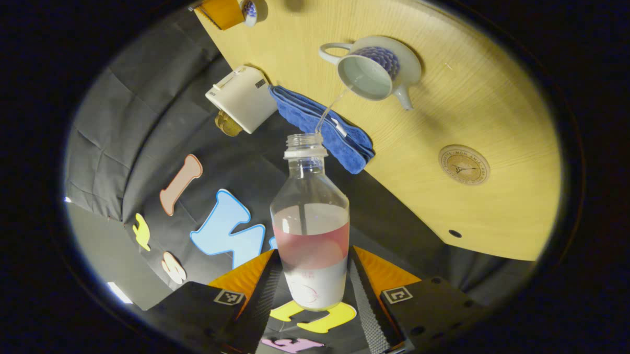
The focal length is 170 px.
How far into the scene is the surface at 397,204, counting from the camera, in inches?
Close to 19.1 in.
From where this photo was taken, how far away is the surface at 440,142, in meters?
Roughly 0.216 m.
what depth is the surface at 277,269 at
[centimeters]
Roughly 11.7 cm.
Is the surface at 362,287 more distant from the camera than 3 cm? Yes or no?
Yes.
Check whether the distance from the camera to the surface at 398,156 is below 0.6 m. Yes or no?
Yes.
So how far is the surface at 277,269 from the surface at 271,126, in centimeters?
Estimated: 49.4 cm.
